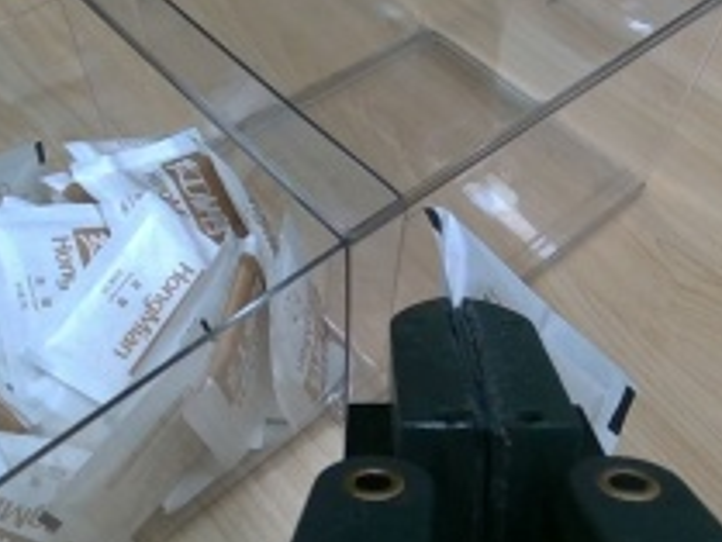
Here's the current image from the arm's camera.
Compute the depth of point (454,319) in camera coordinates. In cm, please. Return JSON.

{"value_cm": 12.2}

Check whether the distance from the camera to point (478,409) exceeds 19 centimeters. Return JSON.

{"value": false}

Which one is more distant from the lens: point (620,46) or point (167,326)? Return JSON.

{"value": "point (620,46)"}

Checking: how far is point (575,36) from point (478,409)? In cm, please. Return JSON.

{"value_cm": 30.2}

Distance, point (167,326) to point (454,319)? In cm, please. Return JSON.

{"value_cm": 14.3}

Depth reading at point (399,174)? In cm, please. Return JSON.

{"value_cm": 35.5}

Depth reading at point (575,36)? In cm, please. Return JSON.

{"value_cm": 34.7}

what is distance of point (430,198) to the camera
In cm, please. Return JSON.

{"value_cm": 20.7}

